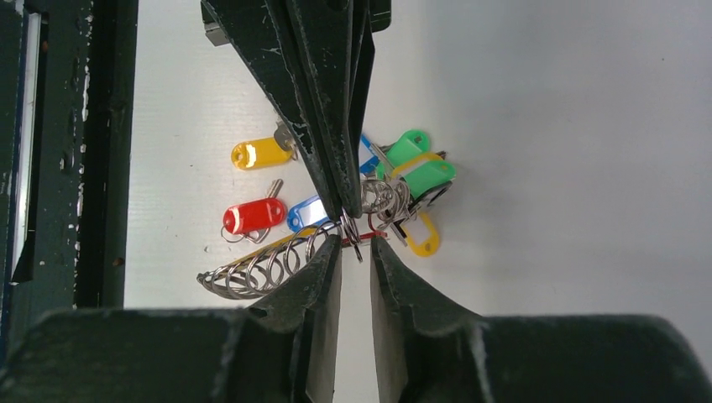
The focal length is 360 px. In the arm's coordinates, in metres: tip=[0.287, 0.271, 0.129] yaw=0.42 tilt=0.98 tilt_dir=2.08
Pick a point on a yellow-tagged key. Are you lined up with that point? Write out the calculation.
Yellow-tagged key: pixel (258, 153)
Spot straight below the gripper: (377, 237)
Error right in the picture ≈ -0.091 m
Error up in the picture ≈ 0.065 m
Picture right, in the arm's axes = (cos(yaw), sin(yaw)) = (cos(0.42), sin(0.42)) = (0.913, 0.408)
Picture up, in the arm's axes = (-sin(yaw), cos(yaw)) = (-0.408, 0.913)
Move = error right · picture right + error up · picture up = -0.091 · (0.913, 0.408) + 0.065 · (-0.408, 0.913) = (-0.110, 0.022) m
Target = tip + move = (0.287, 0.271) + (-0.110, 0.022) = (0.177, 0.293) m
Distance to move = √((-0.110)² + 0.022²) = 0.112 m
Lined up (within 0.02 m)? 0.112 ≥ 0.02, so no
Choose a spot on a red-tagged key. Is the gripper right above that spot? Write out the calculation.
Red-tagged key: pixel (248, 217)
Spot straight below the gripper: (377, 237)
Error right in the picture ≈ -0.097 m
Error up in the picture ≈ 0.015 m
Picture right, in the arm's axes = (cos(yaw), sin(yaw)) = (cos(0.42), sin(0.42)) = (0.913, 0.408)
Picture up, in the arm's axes = (-sin(yaw), cos(yaw)) = (-0.408, 0.913)
Move = error right · picture right + error up · picture up = -0.097 · (0.913, 0.408) + 0.015 · (-0.408, 0.913) = (-0.095, -0.026) m
Target = tip + move = (0.287, 0.271) + (-0.095, -0.026) = (0.192, 0.245) m
Distance to move = √((-0.095)² + (-0.026)²) = 0.098 m
Lined up (within 0.02 m)? 0.098 ≥ 0.02, so no
